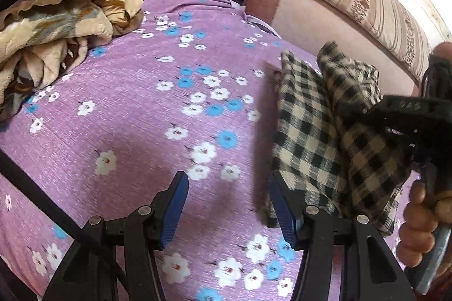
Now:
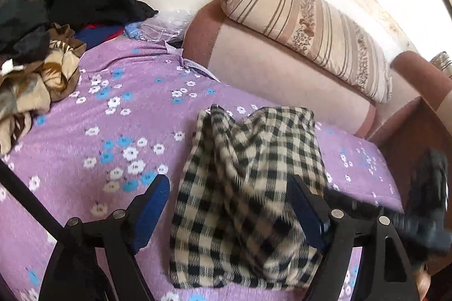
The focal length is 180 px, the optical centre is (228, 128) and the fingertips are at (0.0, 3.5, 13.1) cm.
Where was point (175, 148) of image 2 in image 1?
[257, 82]
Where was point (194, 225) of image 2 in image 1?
[295, 147]
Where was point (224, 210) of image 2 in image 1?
[326, 136]
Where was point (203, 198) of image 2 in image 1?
[304, 119]
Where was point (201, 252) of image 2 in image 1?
[304, 178]
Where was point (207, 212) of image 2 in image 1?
[308, 135]
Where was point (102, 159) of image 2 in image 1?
[180, 84]
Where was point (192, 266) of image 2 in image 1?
[298, 189]
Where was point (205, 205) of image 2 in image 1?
[306, 127]
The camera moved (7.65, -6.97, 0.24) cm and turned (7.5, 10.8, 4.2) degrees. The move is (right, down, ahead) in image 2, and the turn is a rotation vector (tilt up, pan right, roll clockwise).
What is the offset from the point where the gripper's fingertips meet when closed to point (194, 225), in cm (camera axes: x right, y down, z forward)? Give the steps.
Match in image 1: (295, 147)
Lens distortion: too large to triangulate
Estimated depth ≈ 17.8 cm
Right of the camera ≈ -3.8 cm
Down from the camera ≈ 10.9 cm
Offset = (right, down, depth) − fingertips = (-3.8, 10.9, 17.8) − (0.0, 3.5, 13.1) = (-3.8, 7.4, 4.7) cm
Would the fingertips close on that exact spot? no
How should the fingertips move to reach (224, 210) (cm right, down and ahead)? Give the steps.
Match in image 1: (326, 136)
Lens distortion: too large to triangulate
Estimated depth ≈ 19.7 cm
Right of the camera ≈ -0.5 cm
Down from the camera ≈ 9.7 cm
Offset = (right, down, depth) − fingertips = (-0.5, 9.7, 19.7) − (0.0, 3.5, 13.1) = (-0.5, 6.2, 6.6) cm
Would the fingertips close on that exact spot? no
